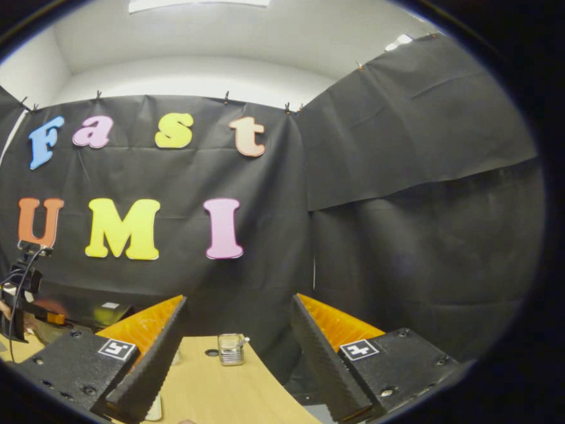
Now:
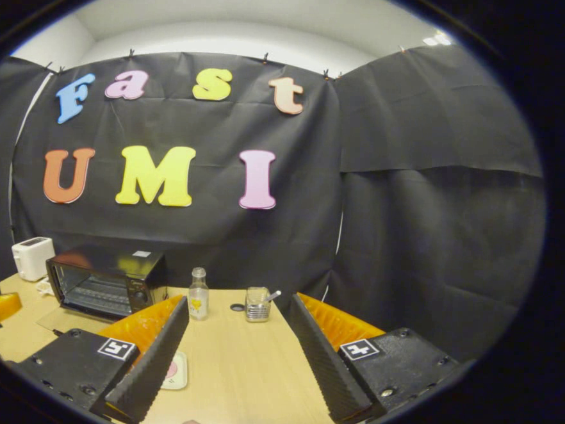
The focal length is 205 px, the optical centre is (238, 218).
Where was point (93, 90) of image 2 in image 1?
[62, 135]
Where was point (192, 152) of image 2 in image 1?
[156, 205]
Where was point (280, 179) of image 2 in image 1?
[247, 225]
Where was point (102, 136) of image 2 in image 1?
[70, 187]
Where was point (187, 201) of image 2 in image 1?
[154, 254]
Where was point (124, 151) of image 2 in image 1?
[91, 203]
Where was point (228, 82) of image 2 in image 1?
[189, 127]
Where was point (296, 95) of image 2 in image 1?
[257, 135]
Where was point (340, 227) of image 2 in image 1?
[314, 265]
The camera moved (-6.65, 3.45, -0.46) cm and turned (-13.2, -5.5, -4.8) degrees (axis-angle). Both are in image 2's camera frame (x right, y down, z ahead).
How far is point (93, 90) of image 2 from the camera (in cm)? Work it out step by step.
Match in image 1: (62, 135)
Lens distortion: too large to triangulate
Depth by eye: about 68.5 cm
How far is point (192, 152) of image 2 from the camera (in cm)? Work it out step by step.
Match in image 1: (156, 205)
Lens distortion: too large to triangulate
Depth by eye: about 87.8 cm
